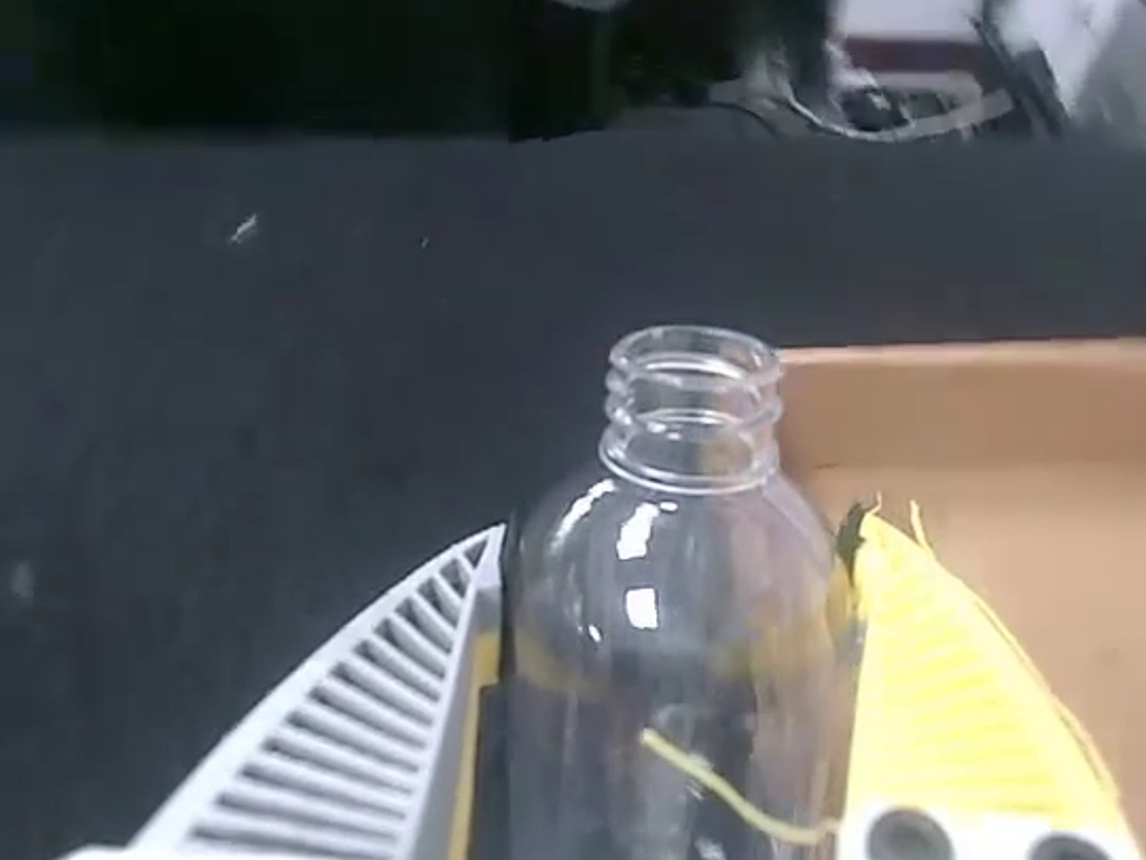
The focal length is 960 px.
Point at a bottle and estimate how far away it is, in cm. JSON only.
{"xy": [674, 640], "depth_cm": 10.5}
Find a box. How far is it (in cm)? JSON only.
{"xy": [1127, 496], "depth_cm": 32.3}
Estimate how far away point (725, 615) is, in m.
0.105
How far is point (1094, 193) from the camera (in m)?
0.435
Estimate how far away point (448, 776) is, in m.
0.094
